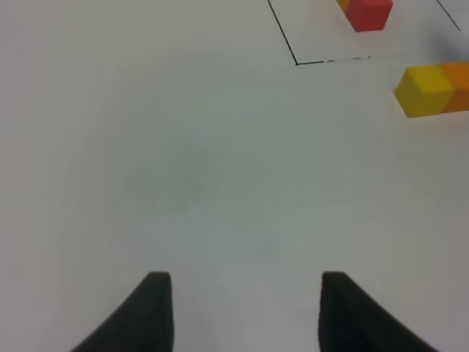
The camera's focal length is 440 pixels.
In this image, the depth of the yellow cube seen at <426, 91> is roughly 0.474 m.
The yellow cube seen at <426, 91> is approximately 0.063 m in width.
